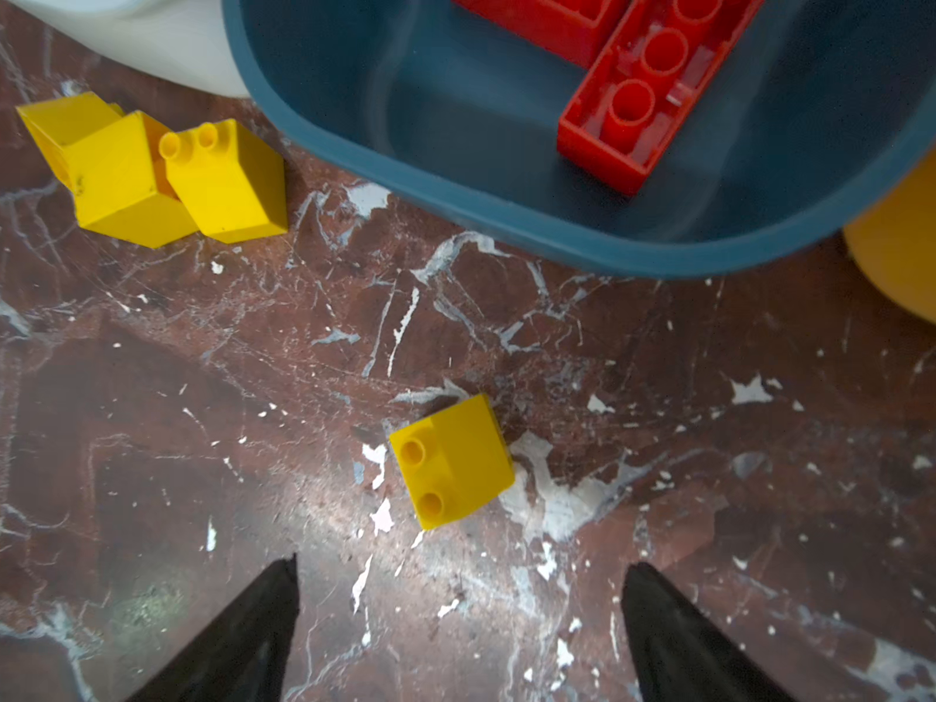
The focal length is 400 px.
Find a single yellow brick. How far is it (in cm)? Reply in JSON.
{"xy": [453, 463], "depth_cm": 12.7}
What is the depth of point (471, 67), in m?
0.15
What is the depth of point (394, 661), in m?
0.16
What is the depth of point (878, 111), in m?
0.09
